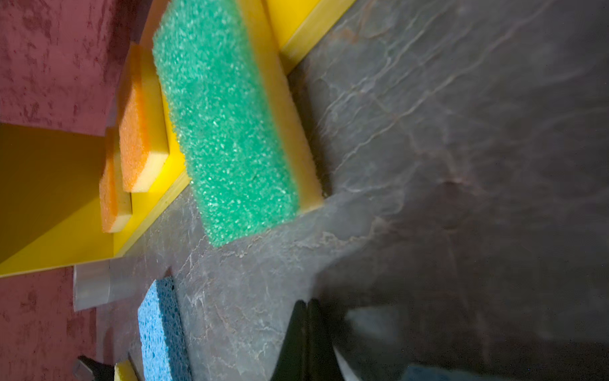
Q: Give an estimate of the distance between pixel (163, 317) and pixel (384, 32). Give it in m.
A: 0.239 m
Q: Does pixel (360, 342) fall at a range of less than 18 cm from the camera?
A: Yes
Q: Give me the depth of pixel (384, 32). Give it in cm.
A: It's 7.9 cm away.
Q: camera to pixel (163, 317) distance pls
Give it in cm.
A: Approximately 19.0 cm.
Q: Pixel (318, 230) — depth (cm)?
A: Roughly 9.8 cm.
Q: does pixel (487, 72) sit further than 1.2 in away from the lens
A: Yes
